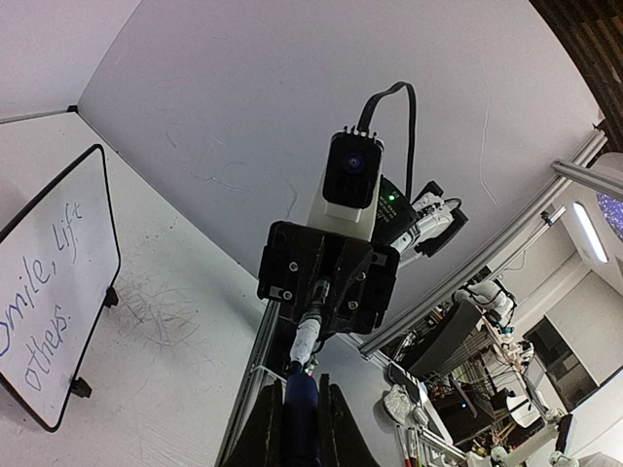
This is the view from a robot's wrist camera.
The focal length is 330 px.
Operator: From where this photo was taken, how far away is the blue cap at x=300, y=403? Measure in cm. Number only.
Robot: 9.2
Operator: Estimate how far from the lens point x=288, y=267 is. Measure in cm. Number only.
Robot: 24.3
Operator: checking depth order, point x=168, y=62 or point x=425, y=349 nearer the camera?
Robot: point x=168, y=62
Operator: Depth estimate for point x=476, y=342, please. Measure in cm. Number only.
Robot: 248.4
